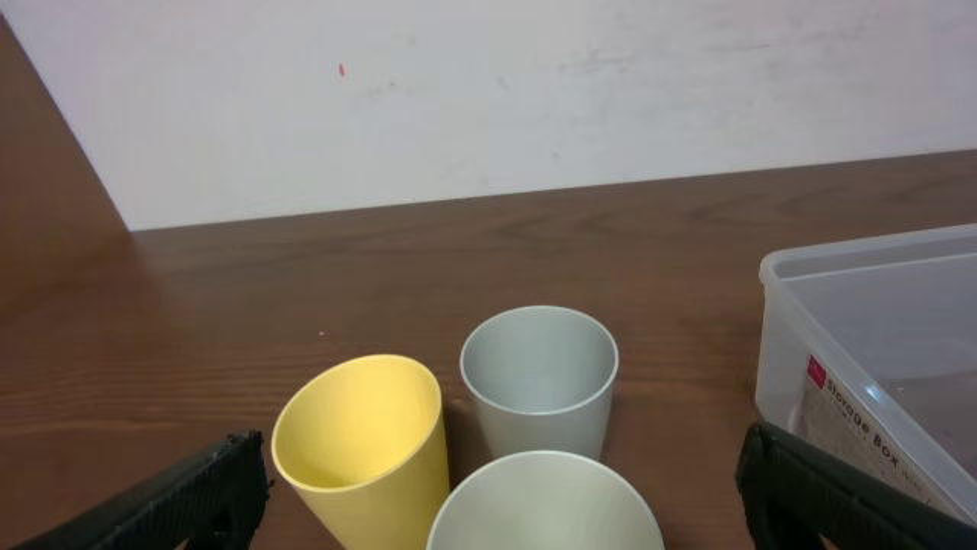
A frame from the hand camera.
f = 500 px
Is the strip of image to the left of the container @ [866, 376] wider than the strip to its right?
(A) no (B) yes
(B)
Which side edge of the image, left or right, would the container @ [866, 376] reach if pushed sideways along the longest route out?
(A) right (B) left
(B)
